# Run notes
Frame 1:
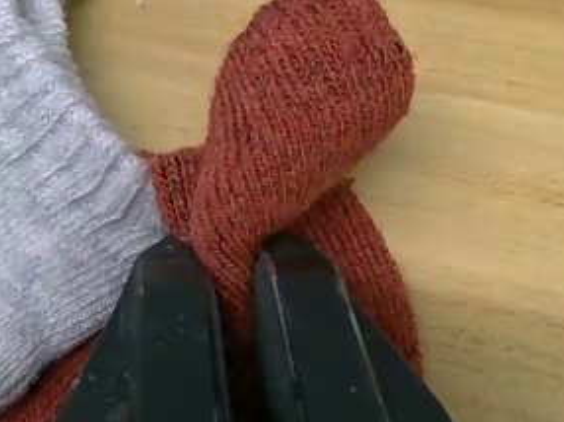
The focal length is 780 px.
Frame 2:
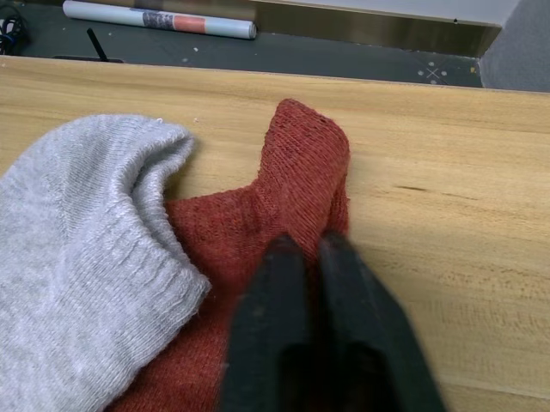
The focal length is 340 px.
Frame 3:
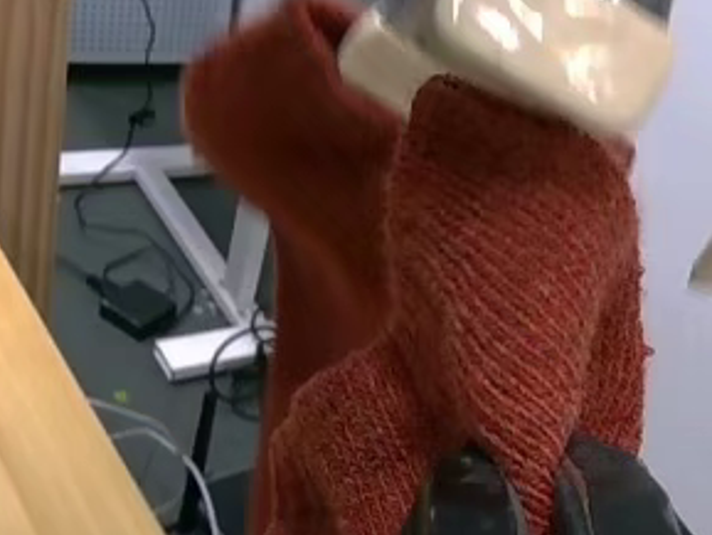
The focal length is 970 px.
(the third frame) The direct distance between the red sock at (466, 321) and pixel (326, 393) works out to 2 cm.
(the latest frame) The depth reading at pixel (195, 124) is 16 cm.
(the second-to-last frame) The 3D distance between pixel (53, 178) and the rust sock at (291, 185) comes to 8 cm.
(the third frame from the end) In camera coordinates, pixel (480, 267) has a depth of 12 cm.
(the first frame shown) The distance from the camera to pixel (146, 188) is 10 cm.
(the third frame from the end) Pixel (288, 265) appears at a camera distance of 8 cm.
